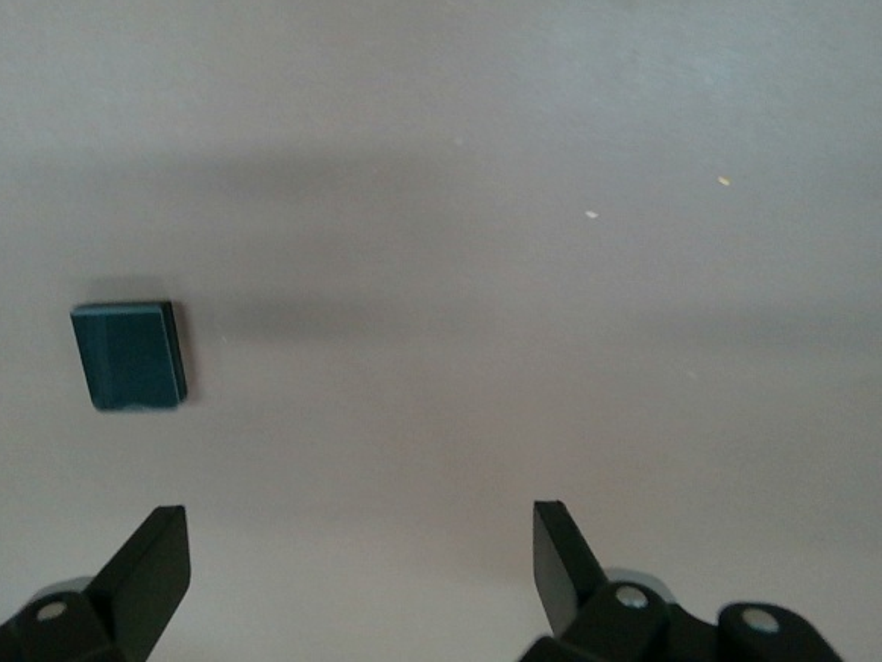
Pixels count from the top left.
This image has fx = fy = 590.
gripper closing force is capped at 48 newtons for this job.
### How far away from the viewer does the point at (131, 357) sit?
43 centimeters.

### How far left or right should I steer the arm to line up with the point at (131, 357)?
Left: 18 centimeters.

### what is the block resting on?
it's resting on a plain, flat surface.

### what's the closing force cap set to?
it's capped at 48 newtons.

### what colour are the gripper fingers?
they're black.

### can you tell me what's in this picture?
a dark teal block sits on a plain light grey surface with a couple of tiny specks on it, and two black gripper fingers show at the bottom edge.

